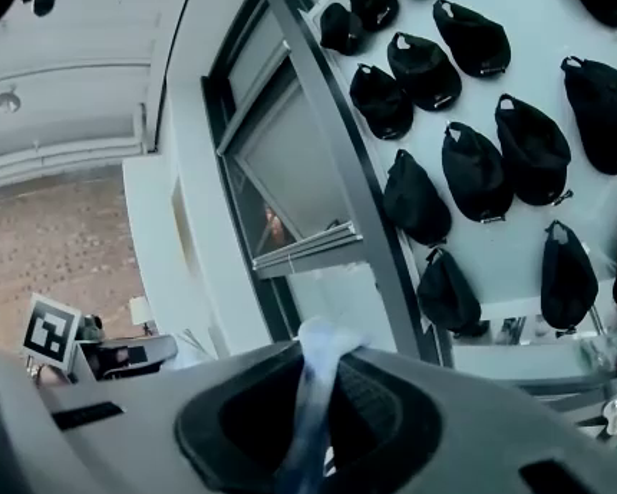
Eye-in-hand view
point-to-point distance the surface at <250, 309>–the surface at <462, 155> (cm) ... 124.7
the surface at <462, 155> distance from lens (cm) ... 38.0
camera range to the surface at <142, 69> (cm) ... 119.4
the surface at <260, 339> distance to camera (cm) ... 125.7
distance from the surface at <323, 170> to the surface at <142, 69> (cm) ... 183.6
